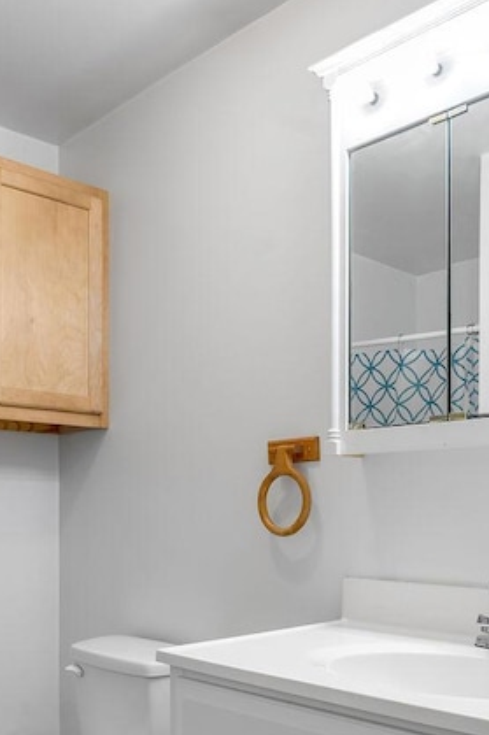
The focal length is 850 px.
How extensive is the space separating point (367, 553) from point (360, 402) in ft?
1.11

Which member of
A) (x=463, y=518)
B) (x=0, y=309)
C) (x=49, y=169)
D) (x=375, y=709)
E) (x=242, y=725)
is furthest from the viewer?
(x=49, y=169)

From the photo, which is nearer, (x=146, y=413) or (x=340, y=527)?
(x=340, y=527)

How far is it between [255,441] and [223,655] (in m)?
0.80

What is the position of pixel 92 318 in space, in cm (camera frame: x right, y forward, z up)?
(-47, 270, 14)

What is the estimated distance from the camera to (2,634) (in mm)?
2674

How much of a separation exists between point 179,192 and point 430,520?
4.13ft

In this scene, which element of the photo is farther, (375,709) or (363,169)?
(363,169)

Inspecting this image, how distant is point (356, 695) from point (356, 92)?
53.1 inches

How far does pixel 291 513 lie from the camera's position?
80.8 inches

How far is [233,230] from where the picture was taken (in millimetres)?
2319

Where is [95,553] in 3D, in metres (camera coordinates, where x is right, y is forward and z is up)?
(-0.48, 2.68, -0.60)

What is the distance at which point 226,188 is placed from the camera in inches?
92.8

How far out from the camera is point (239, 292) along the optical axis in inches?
89.6

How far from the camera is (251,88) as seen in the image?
2324 millimetres

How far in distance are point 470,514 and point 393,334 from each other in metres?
0.42

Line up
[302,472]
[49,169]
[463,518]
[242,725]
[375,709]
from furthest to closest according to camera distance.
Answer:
[49,169] > [302,472] > [463,518] > [242,725] > [375,709]

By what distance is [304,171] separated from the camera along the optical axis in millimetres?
2140

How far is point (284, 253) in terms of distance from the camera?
216 centimetres

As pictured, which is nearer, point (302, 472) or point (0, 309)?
point (302, 472)

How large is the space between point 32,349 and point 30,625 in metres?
0.93

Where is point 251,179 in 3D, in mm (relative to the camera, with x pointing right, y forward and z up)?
(21, 2283, 467)

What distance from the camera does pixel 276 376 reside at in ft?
7.00
